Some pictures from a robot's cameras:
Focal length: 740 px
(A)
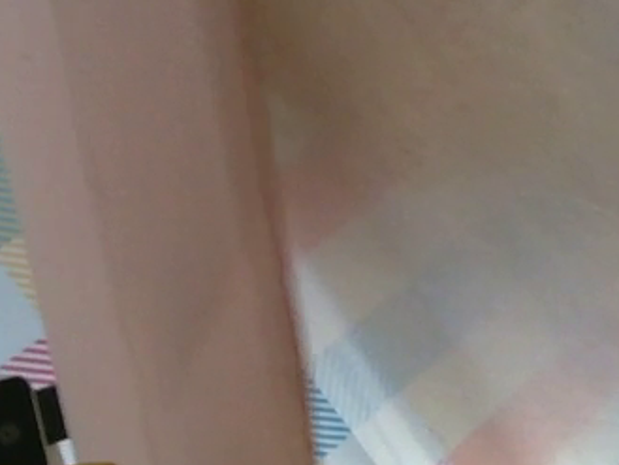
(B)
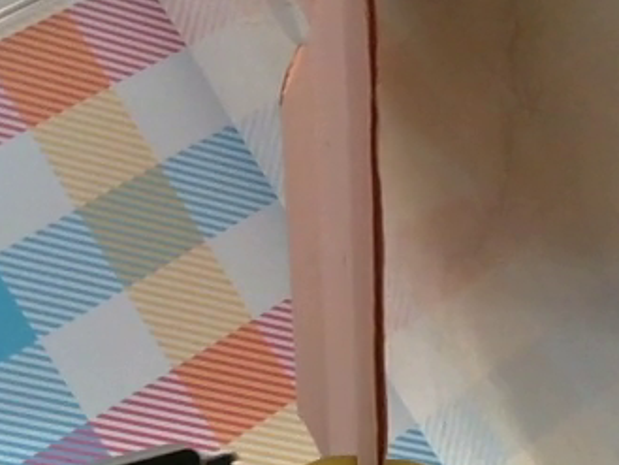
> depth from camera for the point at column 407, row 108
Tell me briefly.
28.1 cm from the camera.
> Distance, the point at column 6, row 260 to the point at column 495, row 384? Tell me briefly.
roughly 49.3 cm
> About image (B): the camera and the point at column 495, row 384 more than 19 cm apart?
yes
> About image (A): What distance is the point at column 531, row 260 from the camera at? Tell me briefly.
Estimated at 15.9 cm.
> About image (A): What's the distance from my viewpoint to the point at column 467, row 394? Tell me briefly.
I'd estimate 27.0 cm.
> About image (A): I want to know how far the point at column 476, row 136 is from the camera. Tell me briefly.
Roughly 14.5 cm from the viewpoint.
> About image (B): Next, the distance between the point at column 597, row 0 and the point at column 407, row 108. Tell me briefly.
About 13.1 cm, straight-line.
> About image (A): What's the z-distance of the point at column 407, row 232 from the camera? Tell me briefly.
Close to 21.4 cm.
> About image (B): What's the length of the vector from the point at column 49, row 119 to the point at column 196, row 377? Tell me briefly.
Just about 28.0 cm.
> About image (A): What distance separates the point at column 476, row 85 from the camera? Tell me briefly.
Roughly 13.3 cm.
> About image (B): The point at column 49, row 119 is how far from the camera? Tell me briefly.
That's 71.1 cm.
